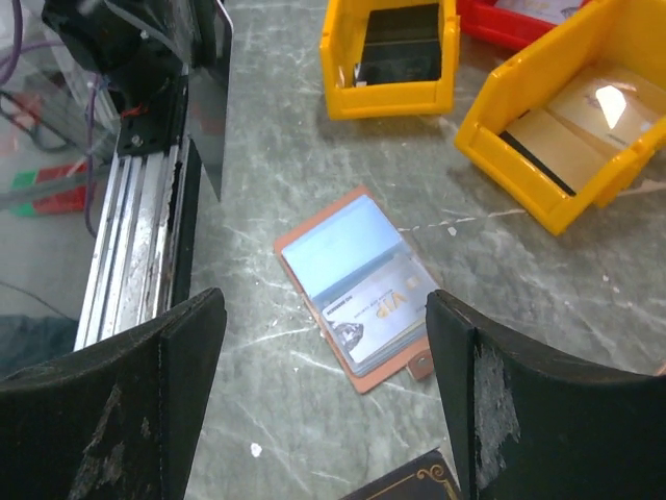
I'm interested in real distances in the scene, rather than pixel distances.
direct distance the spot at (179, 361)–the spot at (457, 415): 3.0 in
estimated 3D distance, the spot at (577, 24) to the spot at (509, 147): 4.2 in
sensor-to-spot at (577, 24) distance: 12.5 in
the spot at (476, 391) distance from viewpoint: 3.7 in
